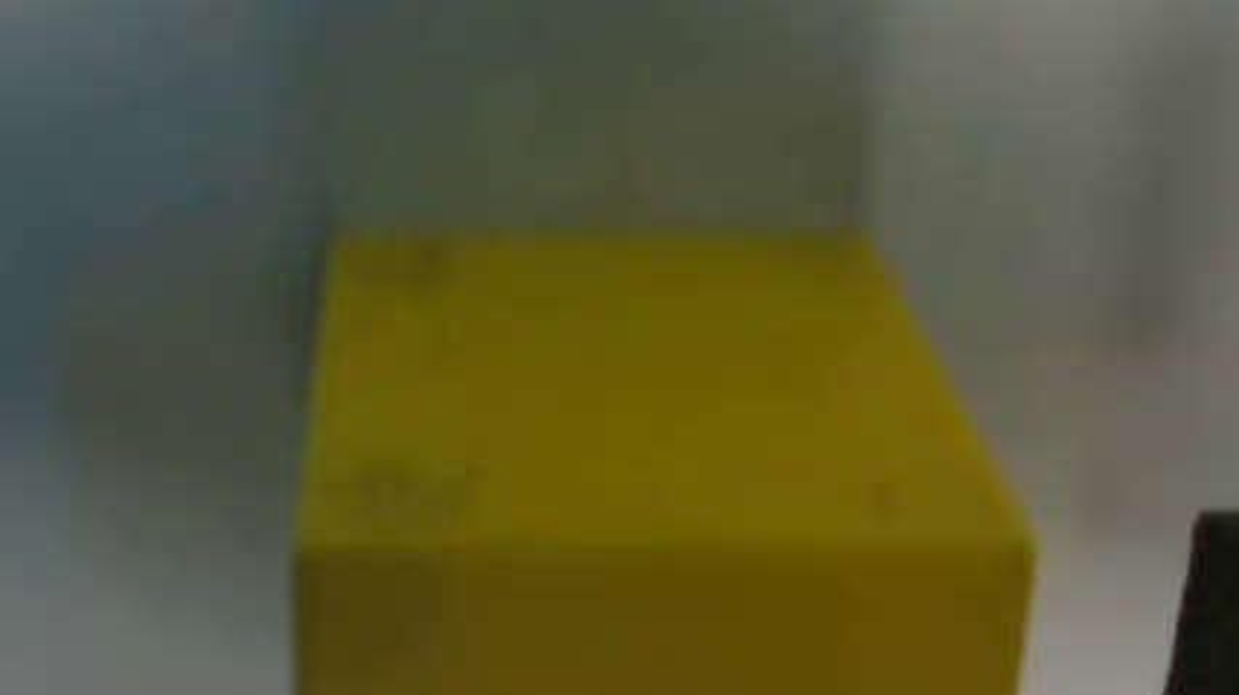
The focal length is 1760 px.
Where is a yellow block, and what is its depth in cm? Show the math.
Pixel: (670, 553)
Opposite edges: (301, 533), (1025, 533)
Size in pixels = 1025 − 301 = 724 px
True size ≈ 4.2 cm
Depth = focal length × true size ÷ size in pixels = 1760 × 4.2 ÷ 724 = 10.2 cm
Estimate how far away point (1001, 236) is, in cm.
13.8
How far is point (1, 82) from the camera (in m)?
0.14
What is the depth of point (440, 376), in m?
0.12
